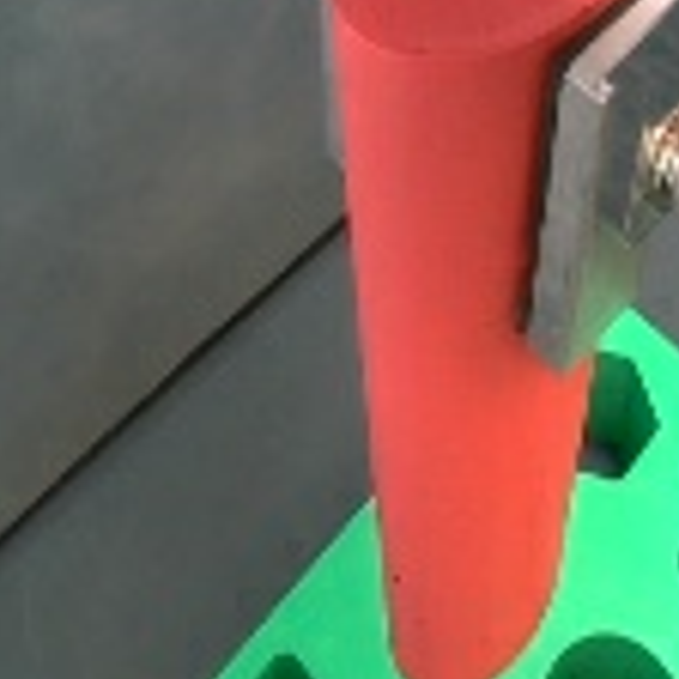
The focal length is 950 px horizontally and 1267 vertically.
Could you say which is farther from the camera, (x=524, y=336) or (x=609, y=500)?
(x=609, y=500)

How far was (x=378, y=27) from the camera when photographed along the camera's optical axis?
120mm

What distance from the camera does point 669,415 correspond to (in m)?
0.380

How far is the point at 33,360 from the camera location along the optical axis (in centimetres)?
43.2

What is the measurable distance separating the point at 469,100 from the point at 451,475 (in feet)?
0.246

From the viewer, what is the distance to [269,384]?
467mm

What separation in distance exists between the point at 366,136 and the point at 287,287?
0.362 meters

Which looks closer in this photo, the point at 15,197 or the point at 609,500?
the point at 609,500

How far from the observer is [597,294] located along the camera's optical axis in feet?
0.462

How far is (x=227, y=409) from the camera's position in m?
0.462

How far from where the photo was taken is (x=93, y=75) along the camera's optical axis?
0.435m

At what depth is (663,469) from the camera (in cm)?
36.9

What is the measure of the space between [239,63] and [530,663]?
0.854 feet

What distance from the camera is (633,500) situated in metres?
0.364

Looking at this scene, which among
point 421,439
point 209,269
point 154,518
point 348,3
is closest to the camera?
point 348,3

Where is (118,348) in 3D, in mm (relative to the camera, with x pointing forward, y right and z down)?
(453, -102, 4)

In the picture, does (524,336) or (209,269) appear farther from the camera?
(209,269)

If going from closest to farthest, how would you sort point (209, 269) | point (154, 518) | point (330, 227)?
point (154, 518)
point (209, 269)
point (330, 227)

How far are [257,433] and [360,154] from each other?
320 mm

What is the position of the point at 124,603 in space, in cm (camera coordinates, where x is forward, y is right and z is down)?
(41.7, -9.3, 8.6)

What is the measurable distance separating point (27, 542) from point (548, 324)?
0.344 metres

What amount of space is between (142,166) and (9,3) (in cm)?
7.6

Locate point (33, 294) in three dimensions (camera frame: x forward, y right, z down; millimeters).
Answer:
(429, -134, -14)
